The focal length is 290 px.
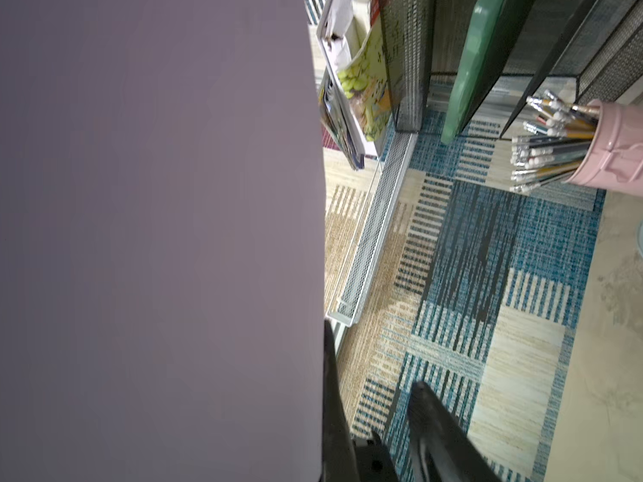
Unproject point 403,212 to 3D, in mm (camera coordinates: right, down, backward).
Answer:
(183, -59, -627)

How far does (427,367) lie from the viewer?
567mm

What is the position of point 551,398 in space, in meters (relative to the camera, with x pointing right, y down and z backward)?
(0.410, 0.260, -0.493)

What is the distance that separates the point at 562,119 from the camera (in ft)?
0.974

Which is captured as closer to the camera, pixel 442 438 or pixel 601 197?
pixel 442 438

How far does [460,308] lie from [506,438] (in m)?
0.221

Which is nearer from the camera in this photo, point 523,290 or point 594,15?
point 594,15

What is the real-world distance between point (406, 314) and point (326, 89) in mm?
428

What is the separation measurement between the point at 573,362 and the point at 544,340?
0.264ft

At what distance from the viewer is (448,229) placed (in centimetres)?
59.2

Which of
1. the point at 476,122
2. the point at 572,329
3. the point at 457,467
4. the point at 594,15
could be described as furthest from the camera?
the point at 476,122

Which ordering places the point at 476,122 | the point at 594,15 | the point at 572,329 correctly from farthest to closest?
1. the point at 476,122
2. the point at 572,329
3. the point at 594,15

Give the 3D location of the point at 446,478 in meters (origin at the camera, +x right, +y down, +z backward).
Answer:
(0.034, 0.060, -0.078)

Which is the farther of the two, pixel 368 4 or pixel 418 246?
pixel 418 246

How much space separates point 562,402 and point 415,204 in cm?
40.1

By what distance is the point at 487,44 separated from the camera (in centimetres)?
30.7

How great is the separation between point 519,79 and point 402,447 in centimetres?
68.9

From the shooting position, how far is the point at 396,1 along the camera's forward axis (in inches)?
11.99

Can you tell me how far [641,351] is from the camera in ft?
1.018

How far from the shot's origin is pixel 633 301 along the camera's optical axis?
1.114 feet

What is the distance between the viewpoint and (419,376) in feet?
1.868

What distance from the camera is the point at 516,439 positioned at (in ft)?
1.649

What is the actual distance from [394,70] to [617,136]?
0.885 feet
